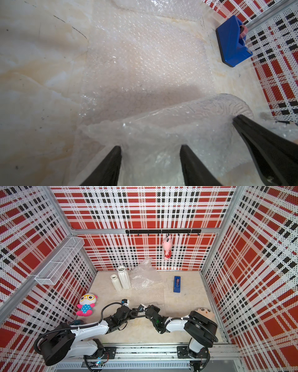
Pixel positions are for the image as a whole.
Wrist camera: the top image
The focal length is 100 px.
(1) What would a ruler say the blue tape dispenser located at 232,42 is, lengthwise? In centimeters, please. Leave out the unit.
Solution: 15.8
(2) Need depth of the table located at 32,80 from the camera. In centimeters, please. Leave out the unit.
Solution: 11.4
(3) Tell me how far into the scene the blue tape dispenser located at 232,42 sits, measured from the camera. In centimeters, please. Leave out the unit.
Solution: 34.6
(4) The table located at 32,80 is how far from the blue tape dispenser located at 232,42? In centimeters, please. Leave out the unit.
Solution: 48.6
